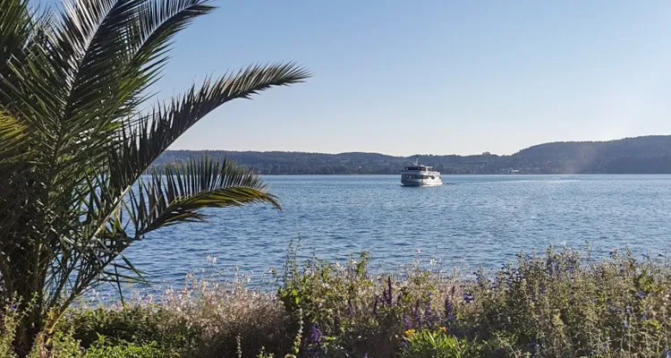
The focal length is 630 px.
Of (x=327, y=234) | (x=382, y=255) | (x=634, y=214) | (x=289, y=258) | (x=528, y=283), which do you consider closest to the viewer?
(x=528, y=283)

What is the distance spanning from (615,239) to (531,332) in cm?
2288

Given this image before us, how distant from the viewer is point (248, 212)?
163ft

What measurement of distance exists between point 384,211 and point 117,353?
136 ft

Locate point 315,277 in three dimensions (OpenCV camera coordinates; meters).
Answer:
(-0.20, 0.98, 6.31)

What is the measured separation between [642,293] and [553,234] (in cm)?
2502

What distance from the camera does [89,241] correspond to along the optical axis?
5.25m

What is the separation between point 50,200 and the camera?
16.8 ft

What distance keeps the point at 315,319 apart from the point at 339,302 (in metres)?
0.35

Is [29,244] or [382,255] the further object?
[382,255]

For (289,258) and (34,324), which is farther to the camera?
(289,258)

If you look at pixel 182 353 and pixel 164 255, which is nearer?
pixel 182 353

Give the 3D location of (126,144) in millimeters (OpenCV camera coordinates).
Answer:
(-1808, -298, 5496)

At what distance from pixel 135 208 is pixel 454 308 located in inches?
122

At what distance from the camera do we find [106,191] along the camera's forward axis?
214 inches

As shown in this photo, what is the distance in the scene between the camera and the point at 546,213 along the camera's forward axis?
4462cm

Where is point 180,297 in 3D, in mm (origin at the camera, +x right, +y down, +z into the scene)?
(-2023, 1545, 8273)

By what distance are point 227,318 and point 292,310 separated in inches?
32.5

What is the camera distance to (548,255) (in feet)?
20.9

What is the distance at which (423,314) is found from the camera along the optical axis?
5.61 meters

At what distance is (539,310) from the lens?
17.2ft

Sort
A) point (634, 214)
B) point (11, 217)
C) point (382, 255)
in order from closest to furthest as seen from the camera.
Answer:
point (11, 217), point (382, 255), point (634, 214)

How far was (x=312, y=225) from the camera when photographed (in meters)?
34.1
